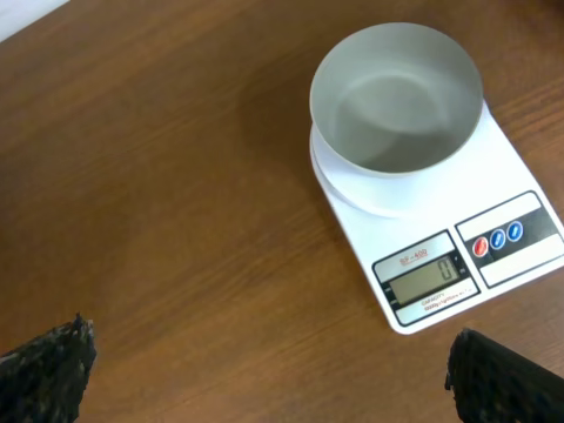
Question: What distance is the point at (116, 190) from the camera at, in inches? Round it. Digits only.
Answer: 16

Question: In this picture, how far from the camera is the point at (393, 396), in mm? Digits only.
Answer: 305

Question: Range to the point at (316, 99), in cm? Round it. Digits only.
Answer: 29

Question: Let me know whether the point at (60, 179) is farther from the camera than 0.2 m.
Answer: yes

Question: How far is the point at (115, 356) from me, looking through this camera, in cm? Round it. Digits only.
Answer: 35

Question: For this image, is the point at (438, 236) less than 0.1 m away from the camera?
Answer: no

